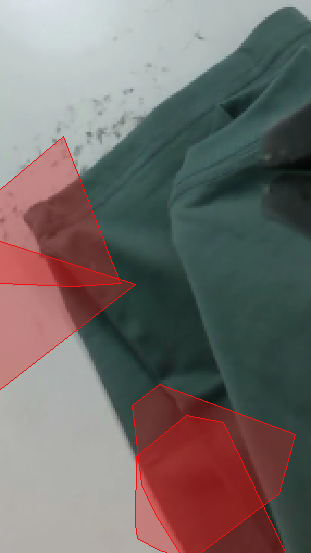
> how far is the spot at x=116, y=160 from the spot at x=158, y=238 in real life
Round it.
About 6cm.
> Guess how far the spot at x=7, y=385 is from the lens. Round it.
42cm from the camera.
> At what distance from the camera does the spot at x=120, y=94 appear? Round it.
The camera is 43cm from the spot at x=120, y=94.
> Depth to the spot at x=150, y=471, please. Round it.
Close to 39cm.
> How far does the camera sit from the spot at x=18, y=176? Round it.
Depth: 44cm.
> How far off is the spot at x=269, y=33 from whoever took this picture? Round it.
About 41cm from the camera.
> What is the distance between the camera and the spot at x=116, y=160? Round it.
Close to 42cm.
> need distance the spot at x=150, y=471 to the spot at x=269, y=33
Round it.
I get 25cm.
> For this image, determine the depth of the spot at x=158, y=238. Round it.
Around 40cm.
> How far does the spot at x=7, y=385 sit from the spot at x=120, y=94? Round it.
I get 18cm.
